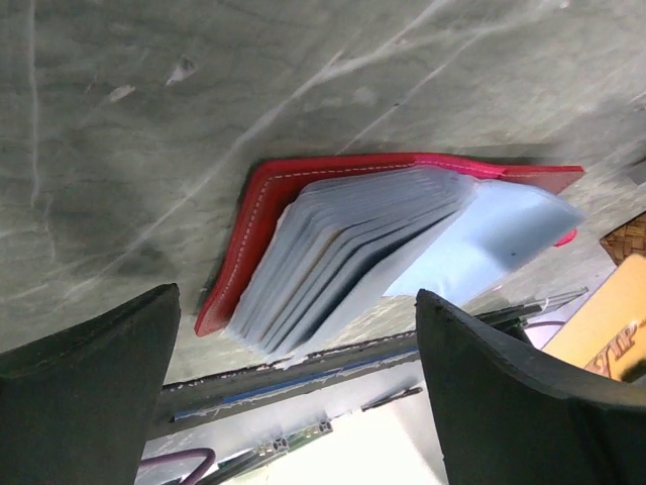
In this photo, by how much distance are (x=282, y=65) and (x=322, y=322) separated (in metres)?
0.093

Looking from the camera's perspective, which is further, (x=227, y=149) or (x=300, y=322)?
(x=300, y=322)

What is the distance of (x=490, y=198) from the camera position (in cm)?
17.4

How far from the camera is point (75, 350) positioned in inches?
3.42

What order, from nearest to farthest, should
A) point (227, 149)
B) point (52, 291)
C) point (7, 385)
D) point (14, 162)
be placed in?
point (7, 385) < point (14, 162) < point (227, 149) < point (52, 291)

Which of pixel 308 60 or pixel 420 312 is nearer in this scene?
pixel 308 60

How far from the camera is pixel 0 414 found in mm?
64

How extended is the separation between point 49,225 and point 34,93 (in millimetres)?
41

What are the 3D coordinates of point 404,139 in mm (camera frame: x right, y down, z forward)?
(26, -32, 138)

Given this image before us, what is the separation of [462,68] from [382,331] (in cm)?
28.1

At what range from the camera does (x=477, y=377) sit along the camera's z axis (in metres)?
0.093

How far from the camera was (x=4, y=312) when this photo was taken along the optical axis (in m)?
0.130

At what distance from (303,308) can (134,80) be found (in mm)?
93

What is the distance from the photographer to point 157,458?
359 millimetres

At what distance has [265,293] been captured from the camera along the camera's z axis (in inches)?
6.14

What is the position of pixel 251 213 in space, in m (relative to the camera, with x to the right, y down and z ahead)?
(-0.021, -0.009, 0.131)

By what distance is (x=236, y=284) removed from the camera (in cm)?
16.3
